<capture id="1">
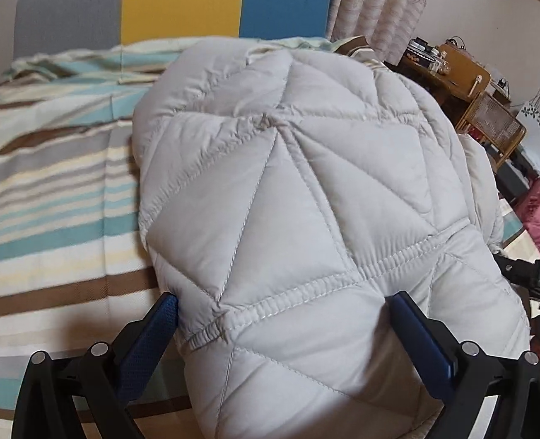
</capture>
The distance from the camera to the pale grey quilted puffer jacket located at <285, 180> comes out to 114 millimeters.
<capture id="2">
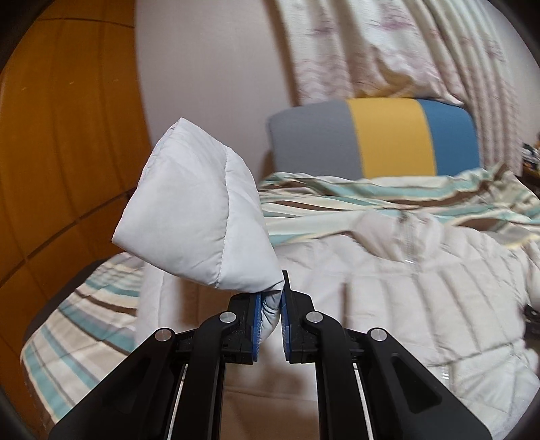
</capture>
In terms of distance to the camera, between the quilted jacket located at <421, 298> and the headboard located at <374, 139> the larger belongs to the headboard.
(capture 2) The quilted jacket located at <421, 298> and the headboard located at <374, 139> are 764 millimeters apart.
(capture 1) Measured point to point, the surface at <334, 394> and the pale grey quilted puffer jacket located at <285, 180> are 93 millimeters apart.
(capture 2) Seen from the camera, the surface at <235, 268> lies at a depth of 82 millimeters.
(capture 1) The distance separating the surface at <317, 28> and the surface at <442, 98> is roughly 835 millimeters.
